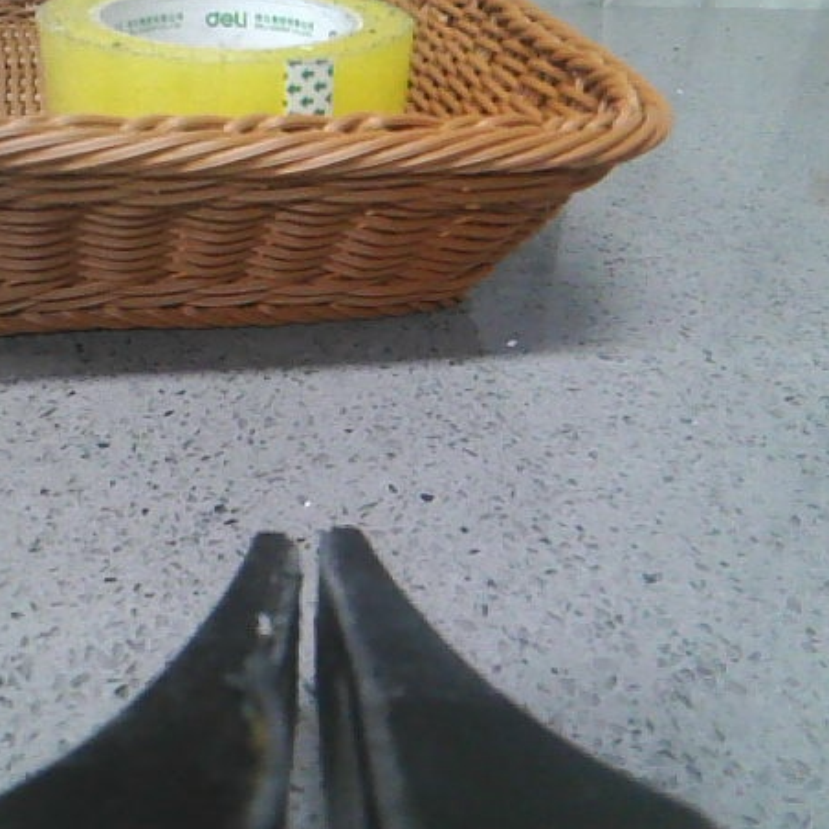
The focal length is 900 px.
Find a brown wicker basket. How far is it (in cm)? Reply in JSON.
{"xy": [176, 198], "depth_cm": 19.1}
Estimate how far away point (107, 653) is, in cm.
15.8
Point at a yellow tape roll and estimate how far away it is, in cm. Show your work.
Position in the image: (226, 52)
Edge pixels: (41, 48), (411, 48)
Size in pixels = 411 - 41 = 370 px
Actual size ≈ 10.3 cm
Distance = focal length · actual size / size in pixels = 900 · 10.3 / 370 = 25.1 cm
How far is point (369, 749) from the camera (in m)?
0.07
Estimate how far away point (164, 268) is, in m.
0.22
